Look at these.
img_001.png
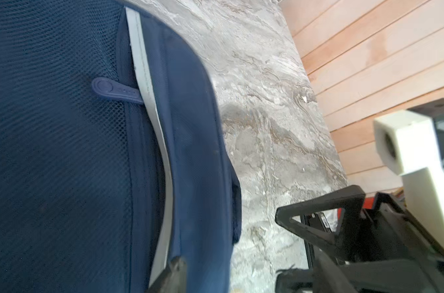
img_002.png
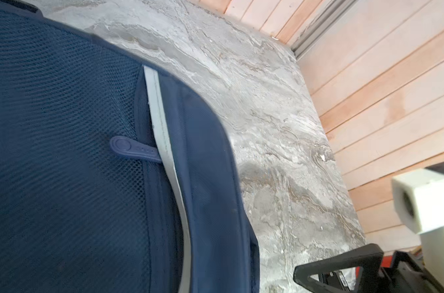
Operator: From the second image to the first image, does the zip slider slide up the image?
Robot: yes
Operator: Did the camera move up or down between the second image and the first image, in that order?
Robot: down
